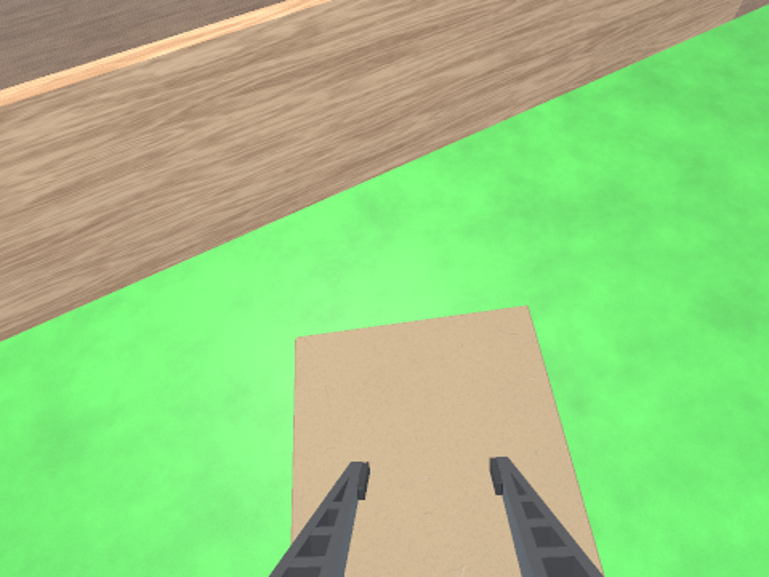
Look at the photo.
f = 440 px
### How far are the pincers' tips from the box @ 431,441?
2.4 in.

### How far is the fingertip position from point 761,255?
14.2 in.

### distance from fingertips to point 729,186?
16.0 in.

